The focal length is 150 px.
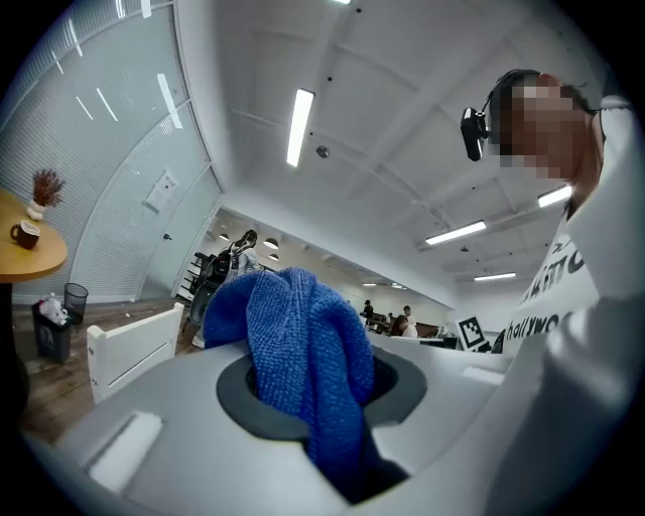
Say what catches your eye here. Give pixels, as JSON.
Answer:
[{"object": "cloth", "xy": [301, 353]}]

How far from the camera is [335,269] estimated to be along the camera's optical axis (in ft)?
16.796

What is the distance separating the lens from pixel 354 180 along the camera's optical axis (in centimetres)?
315.8

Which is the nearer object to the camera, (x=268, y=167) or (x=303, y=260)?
(x=268, y=167)

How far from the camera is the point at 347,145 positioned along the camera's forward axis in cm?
245.6

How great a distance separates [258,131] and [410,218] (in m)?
3.892

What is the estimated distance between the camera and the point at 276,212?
3.183 metres

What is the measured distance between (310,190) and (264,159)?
1.305 m

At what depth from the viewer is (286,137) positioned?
2.391 m

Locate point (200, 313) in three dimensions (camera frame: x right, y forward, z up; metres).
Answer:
(-1.257, 1.327, -0.623)

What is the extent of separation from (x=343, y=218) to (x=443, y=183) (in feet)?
7.544

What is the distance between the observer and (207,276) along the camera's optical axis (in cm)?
148.7

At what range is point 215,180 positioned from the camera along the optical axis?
2.299m

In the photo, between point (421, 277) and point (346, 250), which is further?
point (421, 277)

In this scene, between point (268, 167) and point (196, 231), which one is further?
point (268, 167)

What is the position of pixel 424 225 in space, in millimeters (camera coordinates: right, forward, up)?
(2735, 3409, 781)

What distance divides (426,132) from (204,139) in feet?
10.797

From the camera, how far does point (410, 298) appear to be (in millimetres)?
4977
